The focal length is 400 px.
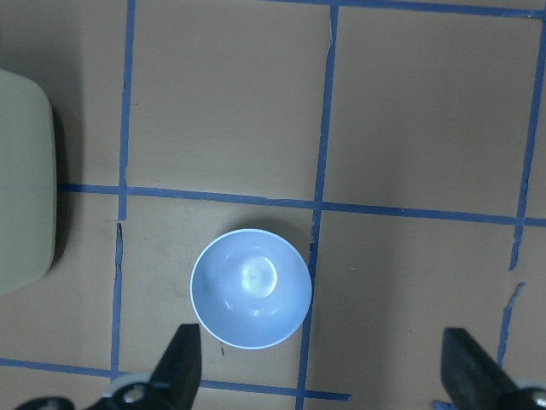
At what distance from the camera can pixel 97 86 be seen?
0.48 metres

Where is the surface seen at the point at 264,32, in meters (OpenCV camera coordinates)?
(-0.013, -0.205, 0.464)

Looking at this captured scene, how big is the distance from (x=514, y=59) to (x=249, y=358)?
0.48 metres

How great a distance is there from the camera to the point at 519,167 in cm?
46.4

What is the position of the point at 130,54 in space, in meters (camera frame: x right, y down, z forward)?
(-0.174, -0.182, 0.474)

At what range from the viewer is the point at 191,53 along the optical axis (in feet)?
1.54

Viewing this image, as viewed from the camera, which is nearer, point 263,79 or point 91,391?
point 263,79

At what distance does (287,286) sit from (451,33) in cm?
35.0

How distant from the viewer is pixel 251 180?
0.48 meters

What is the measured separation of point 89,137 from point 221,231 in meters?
0.20

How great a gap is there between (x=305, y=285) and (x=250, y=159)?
16.3 centimetres

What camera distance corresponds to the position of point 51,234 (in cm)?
47.5

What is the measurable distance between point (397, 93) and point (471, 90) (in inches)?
3.32

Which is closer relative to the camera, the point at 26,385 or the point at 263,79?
the point at 263,79

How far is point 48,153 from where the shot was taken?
1.504 feet

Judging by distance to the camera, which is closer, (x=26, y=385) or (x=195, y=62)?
(x=195, y=62)

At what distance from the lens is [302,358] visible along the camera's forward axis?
1.641 feet

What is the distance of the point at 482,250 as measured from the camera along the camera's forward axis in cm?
47.4

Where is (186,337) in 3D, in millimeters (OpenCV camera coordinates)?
(-30, 45, 135)

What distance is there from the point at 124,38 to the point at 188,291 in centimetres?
31.8

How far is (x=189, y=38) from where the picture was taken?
0.47m
